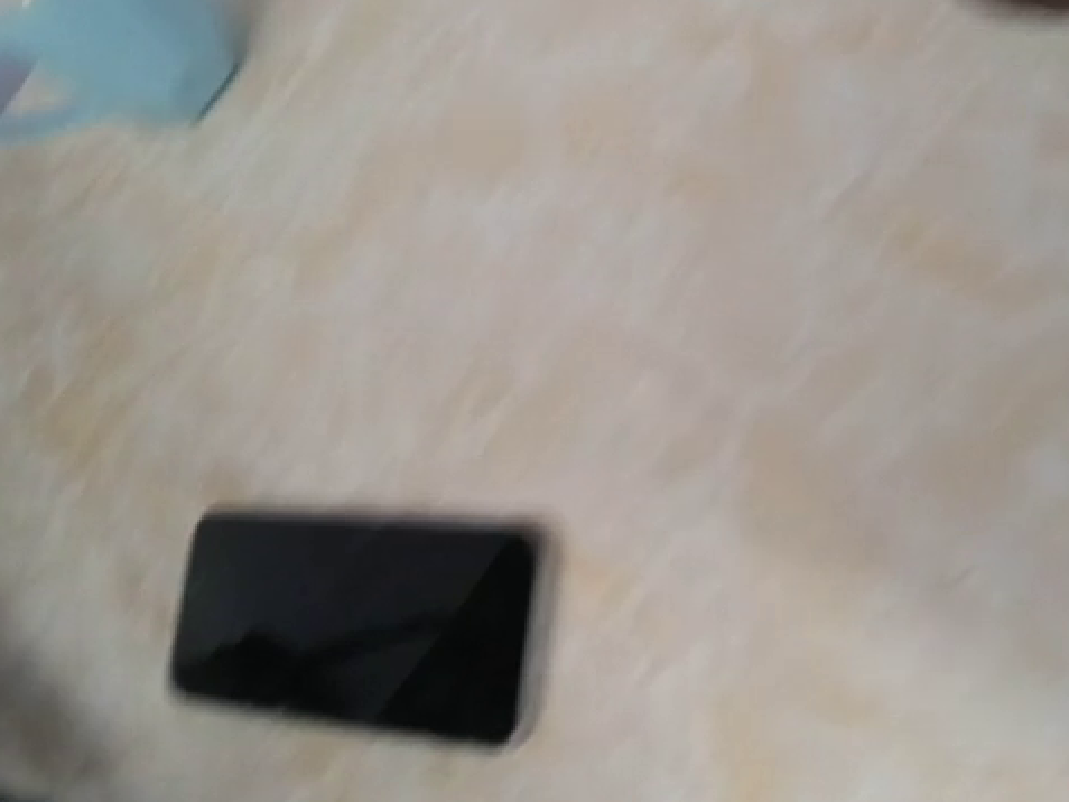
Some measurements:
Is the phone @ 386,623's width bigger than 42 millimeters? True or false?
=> true
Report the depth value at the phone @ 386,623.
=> 36.1 centimeters
